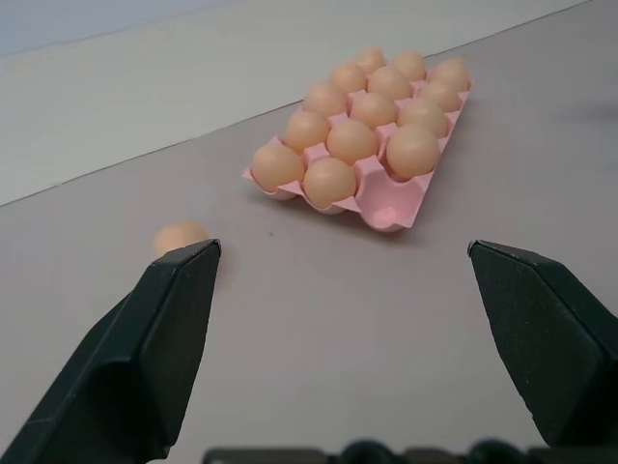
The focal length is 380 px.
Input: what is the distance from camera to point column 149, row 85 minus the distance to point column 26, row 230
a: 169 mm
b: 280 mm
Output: a
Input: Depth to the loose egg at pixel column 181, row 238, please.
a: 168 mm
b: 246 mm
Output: b
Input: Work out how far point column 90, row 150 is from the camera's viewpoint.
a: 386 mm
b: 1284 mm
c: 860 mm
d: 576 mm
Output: a
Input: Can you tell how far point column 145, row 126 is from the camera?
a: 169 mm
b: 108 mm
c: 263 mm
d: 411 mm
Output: d
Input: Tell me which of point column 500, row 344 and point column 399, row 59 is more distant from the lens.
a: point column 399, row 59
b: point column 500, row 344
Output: a
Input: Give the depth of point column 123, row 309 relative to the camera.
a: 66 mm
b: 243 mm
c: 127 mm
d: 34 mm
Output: a
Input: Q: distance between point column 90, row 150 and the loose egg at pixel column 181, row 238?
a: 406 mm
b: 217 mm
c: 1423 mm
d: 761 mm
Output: b
